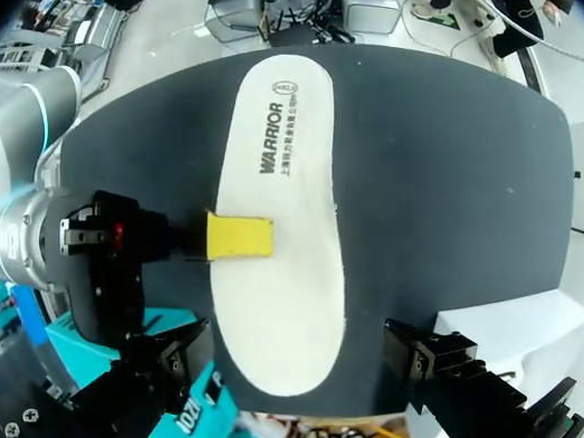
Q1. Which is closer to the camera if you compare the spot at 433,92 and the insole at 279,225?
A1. The insole at 279,225

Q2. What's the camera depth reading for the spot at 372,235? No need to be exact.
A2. 30cm

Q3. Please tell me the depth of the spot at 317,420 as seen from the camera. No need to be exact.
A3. 115cm

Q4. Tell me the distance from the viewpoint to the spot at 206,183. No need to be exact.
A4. 32cm

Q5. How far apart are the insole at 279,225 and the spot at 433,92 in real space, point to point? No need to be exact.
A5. 30cm

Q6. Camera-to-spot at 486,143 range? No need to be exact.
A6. 25cm

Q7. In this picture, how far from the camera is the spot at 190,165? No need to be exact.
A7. 32cm

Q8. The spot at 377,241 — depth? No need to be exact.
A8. 30cm

